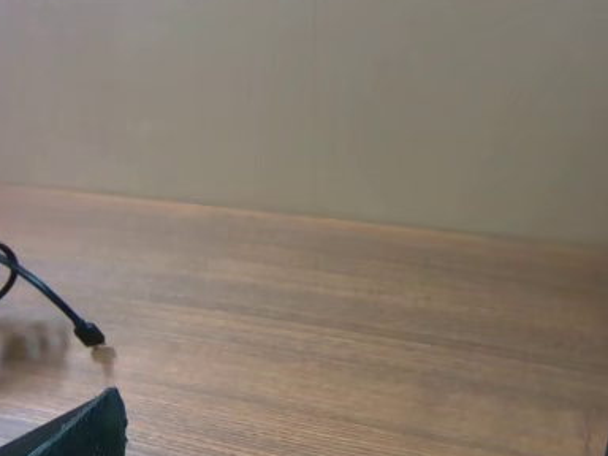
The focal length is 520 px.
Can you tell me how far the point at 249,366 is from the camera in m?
0.401

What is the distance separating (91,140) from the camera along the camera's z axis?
2.440ft

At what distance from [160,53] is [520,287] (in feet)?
1.652

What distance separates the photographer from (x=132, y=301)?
49.7 cm

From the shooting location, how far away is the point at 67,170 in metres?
0.778

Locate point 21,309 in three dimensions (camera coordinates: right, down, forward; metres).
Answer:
(-0.248, 0.073, 0.491)

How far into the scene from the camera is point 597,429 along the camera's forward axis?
0.317 metres

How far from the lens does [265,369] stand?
0.397m

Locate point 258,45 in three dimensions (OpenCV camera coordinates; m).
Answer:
(-0.050, -0.213, 0.613)

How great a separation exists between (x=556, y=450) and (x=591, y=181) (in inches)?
13.76

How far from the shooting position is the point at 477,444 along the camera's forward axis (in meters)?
0.316

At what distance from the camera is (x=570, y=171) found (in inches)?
21.56

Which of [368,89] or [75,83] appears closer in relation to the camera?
[368,89]

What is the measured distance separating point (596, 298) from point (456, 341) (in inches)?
6.43

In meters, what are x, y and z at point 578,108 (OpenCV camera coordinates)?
(0.296, -0.130, 0.520)

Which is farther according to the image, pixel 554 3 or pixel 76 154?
pixel 76 154

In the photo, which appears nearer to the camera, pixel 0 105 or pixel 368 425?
pixel 368 425

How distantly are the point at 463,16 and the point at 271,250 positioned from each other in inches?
12.82

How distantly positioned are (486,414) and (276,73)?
0.448 meters

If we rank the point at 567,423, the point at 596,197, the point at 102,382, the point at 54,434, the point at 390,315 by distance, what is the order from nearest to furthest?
the point at 54,434, the point at 567,423, the point at 102,382, the point at 390,315, the point at 596,197

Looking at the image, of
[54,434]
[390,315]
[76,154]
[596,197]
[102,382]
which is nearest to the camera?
[54,434]

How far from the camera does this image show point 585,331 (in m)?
0.415

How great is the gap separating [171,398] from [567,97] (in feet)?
1.571
